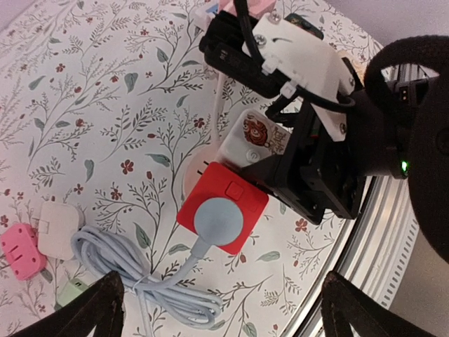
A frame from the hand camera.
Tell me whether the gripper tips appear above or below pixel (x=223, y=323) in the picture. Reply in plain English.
The gripper tips appear above pixel (x=223, y=323) in the picture.
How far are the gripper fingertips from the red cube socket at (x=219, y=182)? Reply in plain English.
The gap between the jaw tips and the red cube socket at (x=219, y=182) is about 10.7 cm.
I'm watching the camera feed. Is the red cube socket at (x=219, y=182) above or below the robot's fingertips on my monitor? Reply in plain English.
In the image, the red cube socket at (x=219, y=182) is above the robot's fingertips.
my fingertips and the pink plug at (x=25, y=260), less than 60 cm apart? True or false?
True
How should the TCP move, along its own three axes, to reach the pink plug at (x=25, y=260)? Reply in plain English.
The fingertips will meet the pink plug at (x=25, y=260) after a gripper-frame move of 23.6 cm left, 10.1 cm down and 7.4 cm forward.
